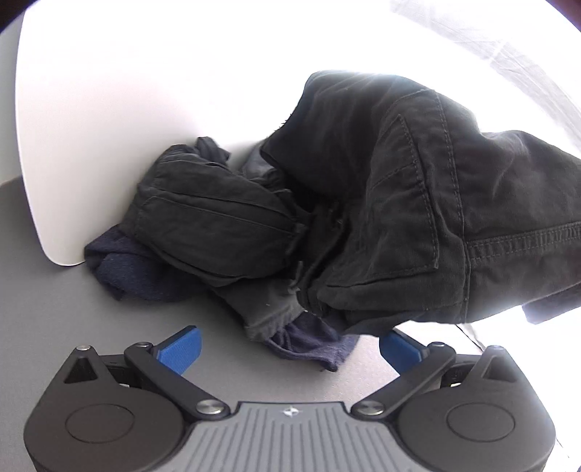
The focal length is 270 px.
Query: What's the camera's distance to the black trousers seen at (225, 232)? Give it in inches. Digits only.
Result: 9.4
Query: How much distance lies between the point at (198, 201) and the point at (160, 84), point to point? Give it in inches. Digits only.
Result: 5.7
